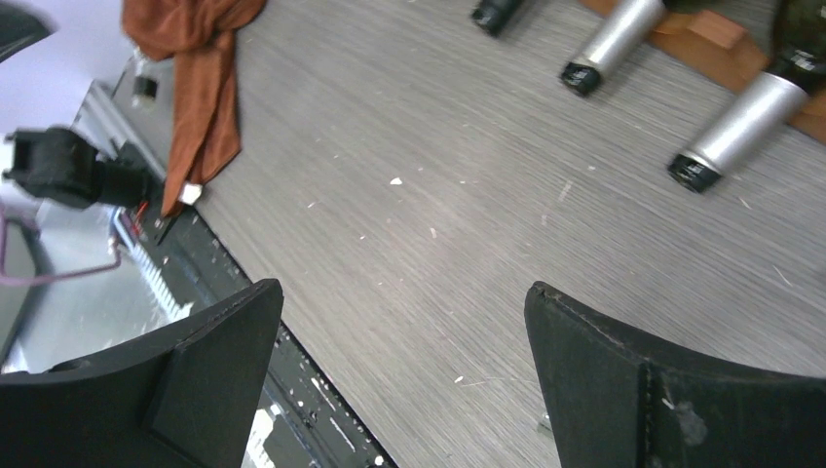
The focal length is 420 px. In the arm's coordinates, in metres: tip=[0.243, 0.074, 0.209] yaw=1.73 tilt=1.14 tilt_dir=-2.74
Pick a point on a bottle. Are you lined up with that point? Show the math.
Bottle: pixel (790, 80)
Spot straight below the gripper: (526, 309)
Error right in the picture: about 0.160 m
Error up in the picture: about 0.115 m
Picture right, in the arm's axes = (cos(yaw), sin(yaw)) = (cos(1.73), sin(1.73)) = (-0.159, 0.987)
Picture up, in the arm's axes = (-sin(yaw), cos(yaw)) = (-0.987, -0.159)
Move = error right * picture right + error up * picture up = 0.160 * (-0.159, 0.987) + 0.115 * (-0.987, -0.159) = (-0.139, 0.140) m
New position = tip + move = (0.243, 0.074) + (-0.139, 0.140) = (0.104, 0.214) m
Length of the move = sqrt((-0.139)^2 + 0.140^2) = 0.197 m
Lined up (within 0.02 m)? 0.197 >= 0.02, so no
